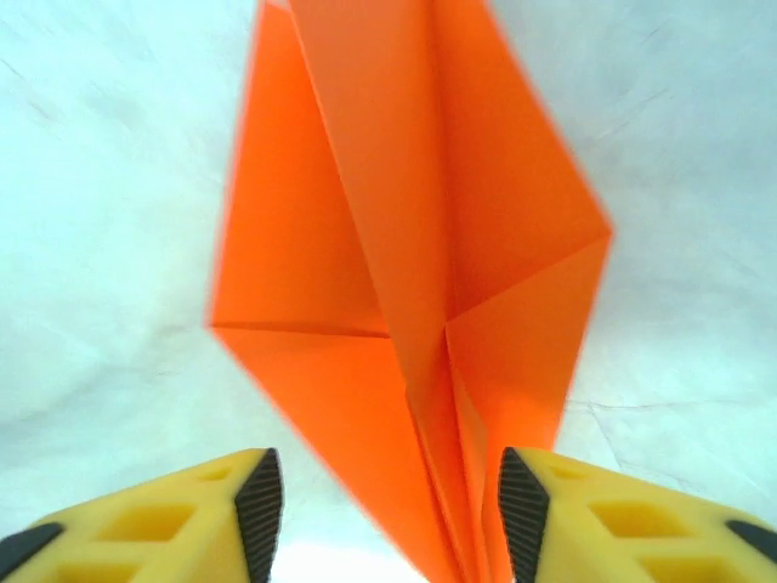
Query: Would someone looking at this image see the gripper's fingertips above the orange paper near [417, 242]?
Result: No.
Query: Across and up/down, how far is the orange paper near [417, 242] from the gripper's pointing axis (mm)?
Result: 7 mm right; 33 mm up.
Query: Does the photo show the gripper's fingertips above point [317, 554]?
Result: Yes.
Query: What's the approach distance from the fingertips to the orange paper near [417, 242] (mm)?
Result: 41 mm.
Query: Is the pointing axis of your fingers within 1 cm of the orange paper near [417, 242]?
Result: No.
